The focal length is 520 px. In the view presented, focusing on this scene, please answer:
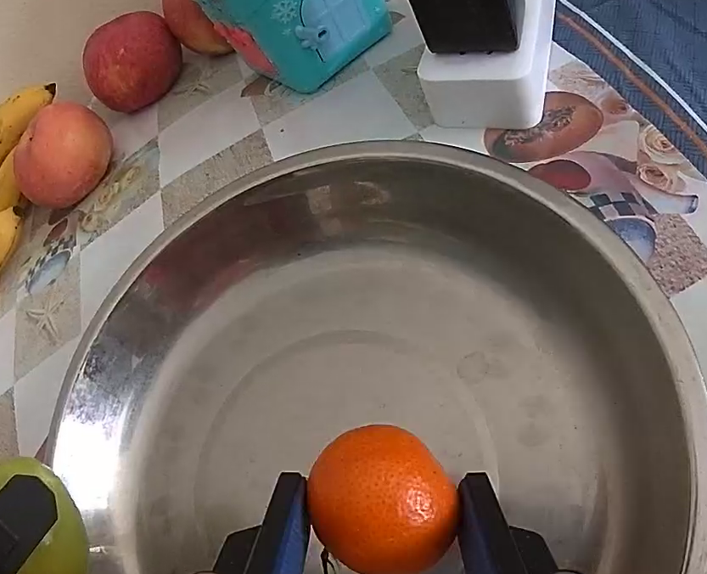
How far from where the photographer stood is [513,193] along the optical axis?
0.16m

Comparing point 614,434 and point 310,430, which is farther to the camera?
point 310,430

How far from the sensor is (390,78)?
0.26 metres

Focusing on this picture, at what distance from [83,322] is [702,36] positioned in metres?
0.36

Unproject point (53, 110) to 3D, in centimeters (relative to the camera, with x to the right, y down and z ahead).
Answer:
(-19.5, -12.1, 28.7)

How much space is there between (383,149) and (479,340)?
0.08 m

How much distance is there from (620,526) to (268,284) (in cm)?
15.8

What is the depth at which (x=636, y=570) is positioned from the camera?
0.345 feet

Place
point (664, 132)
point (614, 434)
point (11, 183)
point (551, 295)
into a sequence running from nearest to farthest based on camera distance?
point (614, 434)
point (551, 295)
point (664, 132)
point (11, 183)

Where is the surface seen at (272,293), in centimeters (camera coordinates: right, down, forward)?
(-3.3, 0.2, 21.2)

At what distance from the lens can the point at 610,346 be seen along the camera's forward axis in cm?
13.6

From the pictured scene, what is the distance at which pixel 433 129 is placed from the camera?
227mm

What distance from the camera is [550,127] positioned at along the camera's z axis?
203 mm

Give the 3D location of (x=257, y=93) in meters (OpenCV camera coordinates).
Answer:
(-0.057, -0.116, 0.291)

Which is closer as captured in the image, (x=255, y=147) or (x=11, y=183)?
(x=255, y=147)

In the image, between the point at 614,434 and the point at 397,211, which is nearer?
the point at 614,434

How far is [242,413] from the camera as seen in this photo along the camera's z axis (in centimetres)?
19.4

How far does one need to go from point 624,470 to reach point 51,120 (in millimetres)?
352

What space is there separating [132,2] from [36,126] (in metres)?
0.15

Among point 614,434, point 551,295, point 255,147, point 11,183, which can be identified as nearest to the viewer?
point 614,434

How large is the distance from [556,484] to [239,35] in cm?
25.1

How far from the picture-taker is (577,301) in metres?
0.15

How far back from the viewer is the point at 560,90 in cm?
21.1
